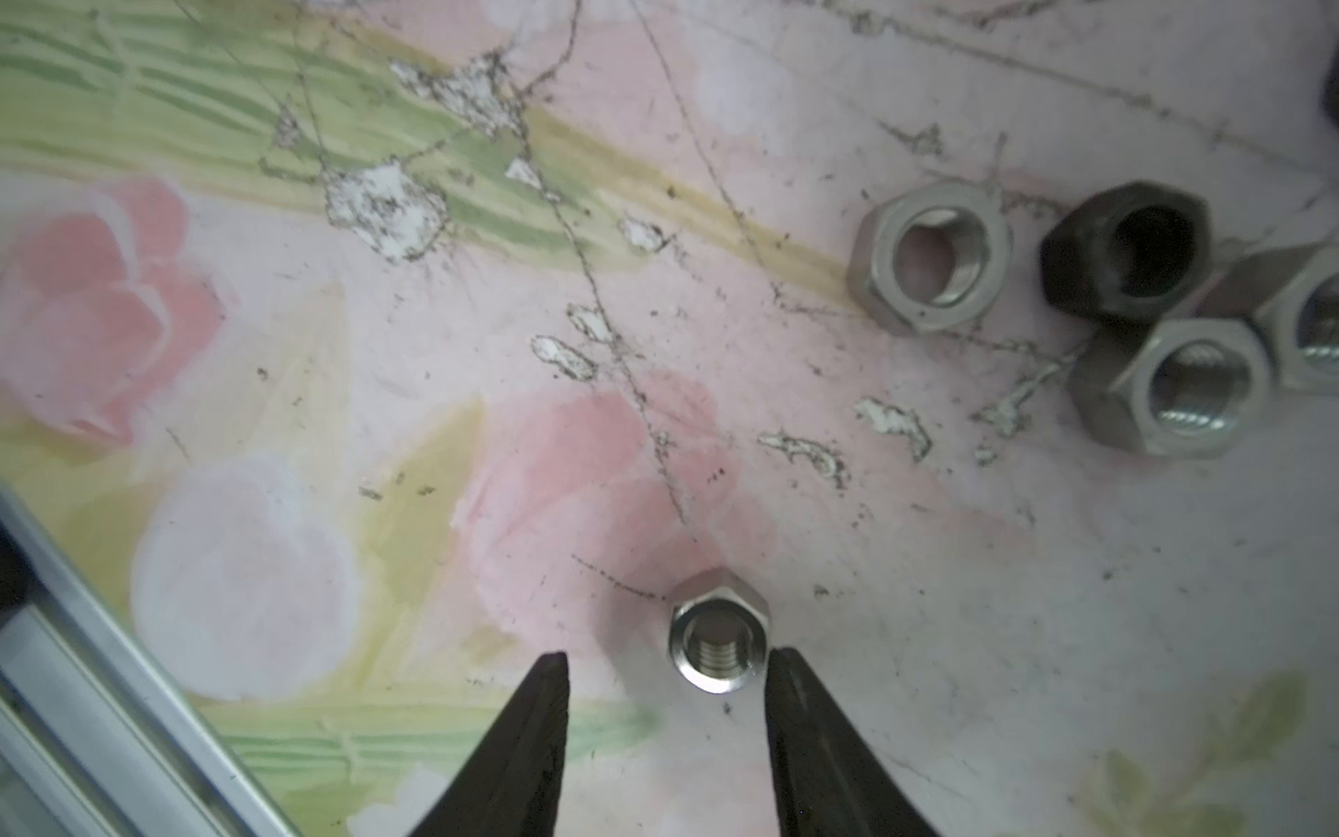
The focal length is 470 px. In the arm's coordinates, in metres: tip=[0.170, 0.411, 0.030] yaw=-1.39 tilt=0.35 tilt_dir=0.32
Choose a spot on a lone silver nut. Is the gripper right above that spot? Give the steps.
Lone silver nut: at (718, 630)
Going straight down, the gripper lands at: (666, 659)
Error right in the image ~ 0.011 m
Error up in the image ~ 0.004 m
Image right, in the arm's axes = (cos(yaw), sin(yaw)) = (cos(-1.39), sin(-1.39)) = (0.180, -0.984)
Image up, in the arm's axes = (-sin(yaw), cos(yaw)) = (0.984, 0.180)
Move = error right * image right + error up * image up = 0.011 * (0.180, -0.984) + 0.004 * (0.984, 0.180) = (0.006, -0.010) m
Goal = tip + move = (0.170, 0.411) + (0.006, -0.010) = (0.176, 0.401) m
Distance to move = sqrt(0.006**2 + (-0.010)**2) = 0.012 m
Lined up (within 0.02 m)? 0.012 < 0.02, so yes
